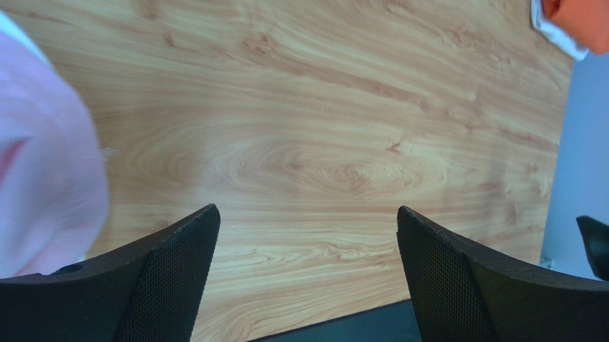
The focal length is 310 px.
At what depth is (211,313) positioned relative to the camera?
270 millimetres

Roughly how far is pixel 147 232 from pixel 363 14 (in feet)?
0.958

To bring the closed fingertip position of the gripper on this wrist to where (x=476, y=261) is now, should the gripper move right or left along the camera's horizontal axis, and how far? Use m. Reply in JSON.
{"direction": "right", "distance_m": 0.046}

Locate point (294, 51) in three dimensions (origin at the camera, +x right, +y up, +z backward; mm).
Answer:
(-13, 113, -284)

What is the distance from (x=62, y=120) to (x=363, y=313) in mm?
363

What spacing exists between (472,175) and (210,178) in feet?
1.314

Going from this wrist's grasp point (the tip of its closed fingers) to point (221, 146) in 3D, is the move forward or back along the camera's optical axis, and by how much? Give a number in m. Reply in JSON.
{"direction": "forward", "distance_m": 0.108}

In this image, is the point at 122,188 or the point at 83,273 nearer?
the point at 83,273

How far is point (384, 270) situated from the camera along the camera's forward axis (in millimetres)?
390

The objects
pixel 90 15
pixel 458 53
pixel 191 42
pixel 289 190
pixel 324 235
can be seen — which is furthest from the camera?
pixel 458 53

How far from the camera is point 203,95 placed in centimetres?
24.4

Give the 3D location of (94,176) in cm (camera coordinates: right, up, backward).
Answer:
(-8.8, -0.1, -12.5)

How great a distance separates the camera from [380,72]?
344mm

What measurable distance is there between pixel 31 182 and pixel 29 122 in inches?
0.82

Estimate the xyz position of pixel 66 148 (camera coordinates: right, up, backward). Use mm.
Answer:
(-88, 9, -111)

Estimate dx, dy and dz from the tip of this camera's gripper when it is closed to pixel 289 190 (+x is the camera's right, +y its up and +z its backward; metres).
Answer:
(-0.018, 0.003, -0.149)

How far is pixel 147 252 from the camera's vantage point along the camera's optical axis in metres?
0.087

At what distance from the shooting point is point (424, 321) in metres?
0.113

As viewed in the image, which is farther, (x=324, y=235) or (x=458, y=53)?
(x=458, y=53)

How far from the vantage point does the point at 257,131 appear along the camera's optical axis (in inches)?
10.75

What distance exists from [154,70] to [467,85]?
405 mm

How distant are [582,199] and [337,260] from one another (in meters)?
0.626

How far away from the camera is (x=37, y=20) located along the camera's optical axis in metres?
0.186

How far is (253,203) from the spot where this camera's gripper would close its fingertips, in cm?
14.0

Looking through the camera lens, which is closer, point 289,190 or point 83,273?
point 83,273

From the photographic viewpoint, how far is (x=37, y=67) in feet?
0.379

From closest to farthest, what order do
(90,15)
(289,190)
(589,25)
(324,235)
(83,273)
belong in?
1. (83,273)
2. (90,15)
3. (289,190)
4. (324,235)
5. (589,25)
